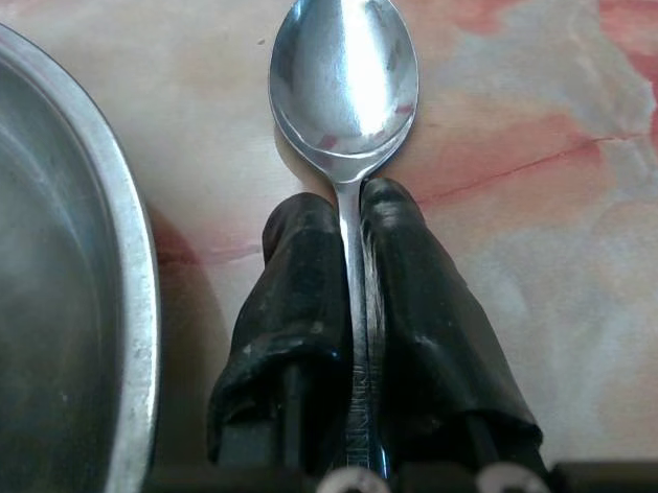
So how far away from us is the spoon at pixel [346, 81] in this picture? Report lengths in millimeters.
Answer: About 106 mm
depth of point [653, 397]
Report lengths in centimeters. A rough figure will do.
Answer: About 8 cm
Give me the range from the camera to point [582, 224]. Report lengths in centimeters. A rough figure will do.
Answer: About 10 cm
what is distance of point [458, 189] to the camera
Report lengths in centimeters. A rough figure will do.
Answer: About 11 cm
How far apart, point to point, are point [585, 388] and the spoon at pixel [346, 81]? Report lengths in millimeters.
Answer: About 88 mm
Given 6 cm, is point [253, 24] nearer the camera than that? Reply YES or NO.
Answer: NO
